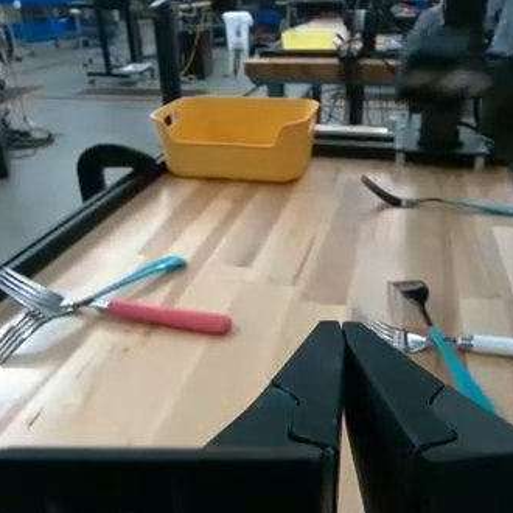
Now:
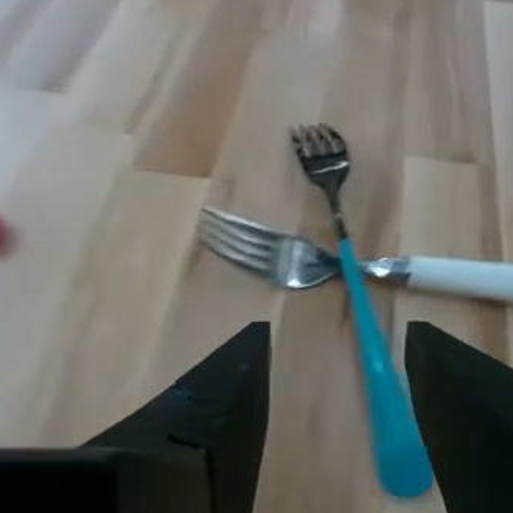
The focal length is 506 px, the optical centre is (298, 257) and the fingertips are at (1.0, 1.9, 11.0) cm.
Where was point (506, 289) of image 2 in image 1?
out of view
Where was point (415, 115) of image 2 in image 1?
[461, 277]
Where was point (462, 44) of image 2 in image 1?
[483, 246]
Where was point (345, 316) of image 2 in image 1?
[439, 364]
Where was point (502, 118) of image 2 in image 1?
out of view
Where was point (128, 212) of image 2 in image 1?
[300, 319]
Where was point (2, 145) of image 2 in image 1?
[218, 290]
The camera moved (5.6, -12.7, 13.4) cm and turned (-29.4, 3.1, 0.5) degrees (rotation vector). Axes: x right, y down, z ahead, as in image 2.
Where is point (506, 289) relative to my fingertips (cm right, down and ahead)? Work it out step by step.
In image 1: out of view, so can't triangulate
Depth ~ 19.8 cm
Right of the camera = (x - centre x) * depth / focal length = (506 - 298) * 19.8 / 506 = 8.1 cm
Down from the camera = (y - centre y) * depth / focal length = (289 - 257) * 19.8 / 506 = 1.3 cm
From the fingertips = (right, down, depth) - fingertips = (8.1, 1.3, 19.8) - (1.0, 1.9, 11.0) = (7.1, -0.6, 8.8) cm
Would closing now pinch that exact spot? no
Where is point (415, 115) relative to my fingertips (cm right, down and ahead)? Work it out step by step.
In image 1: (461, 277)
Lens distortion: small
Corrected for the turn = (461, 277) rotated by (29.4, -3.1, -0.5) degrees = (448, -2)
Disparity in y = -2 - 115 = -117 px
Pixels from centre = -2 - 257 = -259 px
Depth = (focal length * move down - pixels from centre * move ahead) / disparity = (506 * (-12.7) - (-259) * 13.4) / (-117) = (-6426.2 - (-3470.6)) / (-117) = -2955.6 / (-117) = 25.3 cm
Right of the camera = (x - centre x) * depth / focal length = (415 - 298) * 25.3 / 506 = 5.8 cm
Down from the camera = (y - centre y) * depth / focal length = (115 - 257) * 25.3 / 506 = -7.1 cm
From the fingertips = (right, down, depth) - fingertips = (5.8, -7.1, 25.3) - (1.0, 1.9, 11.0) = (4.8, -9.0, 14.3) cm
Would closing now pinch that exact spot? no
